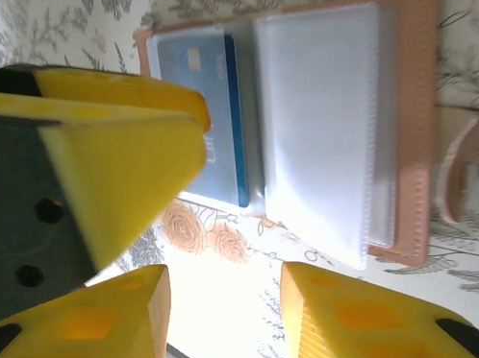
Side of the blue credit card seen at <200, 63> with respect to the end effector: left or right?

left

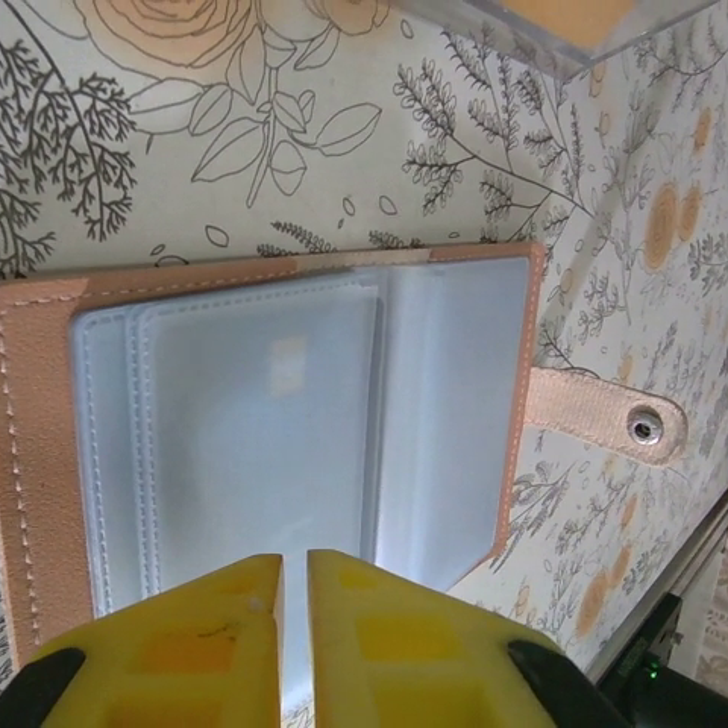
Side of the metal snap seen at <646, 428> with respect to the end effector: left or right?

right

